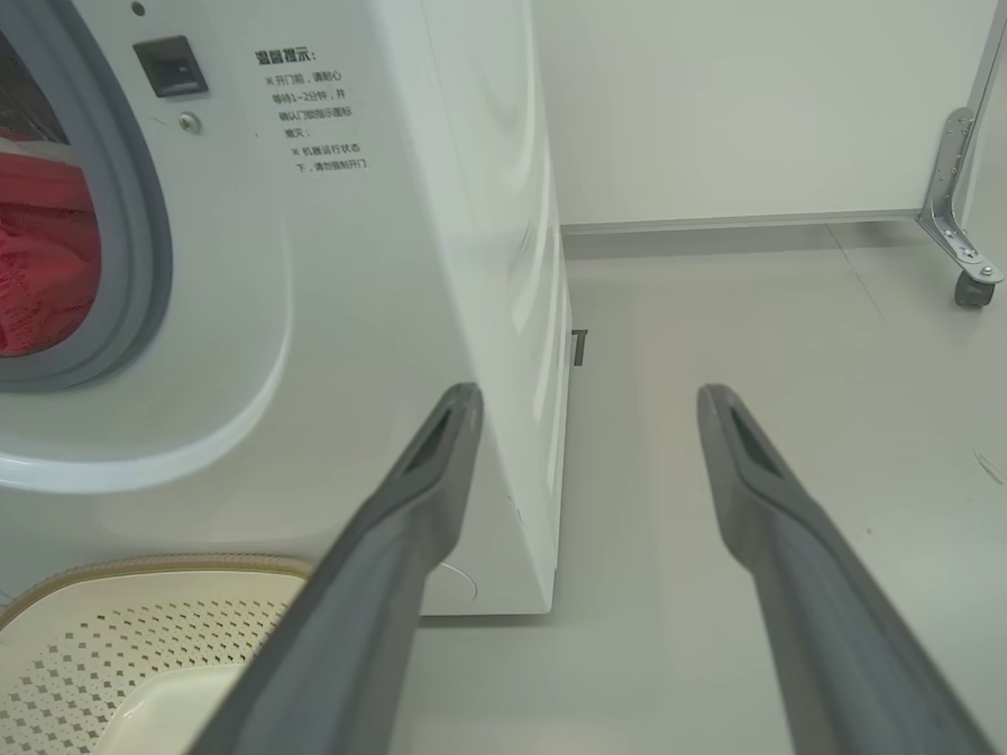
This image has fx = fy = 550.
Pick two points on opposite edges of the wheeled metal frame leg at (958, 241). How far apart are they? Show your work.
Real size ~ 24.5 cm
Edges: (941, 141), (970, 306)
Apparent size = sqrt((970 - 941)**2 + (306 - 141)**2) = 168 px
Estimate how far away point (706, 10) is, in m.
0.688
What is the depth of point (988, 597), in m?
0.458
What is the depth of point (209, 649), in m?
0.457
